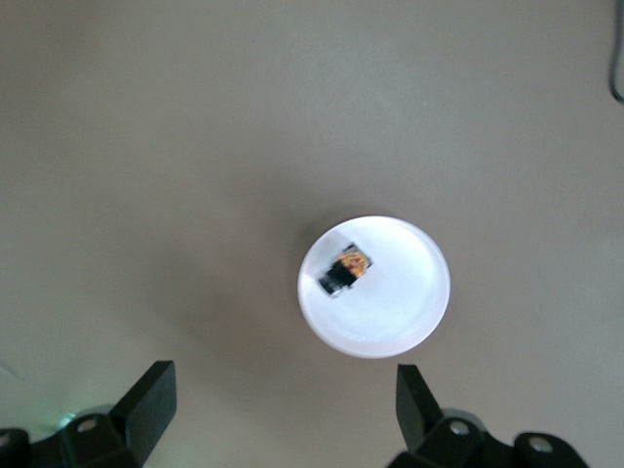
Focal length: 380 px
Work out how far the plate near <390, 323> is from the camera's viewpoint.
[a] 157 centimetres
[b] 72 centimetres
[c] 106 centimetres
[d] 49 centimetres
d

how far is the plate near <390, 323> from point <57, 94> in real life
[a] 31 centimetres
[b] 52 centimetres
b

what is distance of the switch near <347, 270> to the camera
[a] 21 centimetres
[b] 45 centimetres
b

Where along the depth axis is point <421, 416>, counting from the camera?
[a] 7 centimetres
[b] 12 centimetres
b

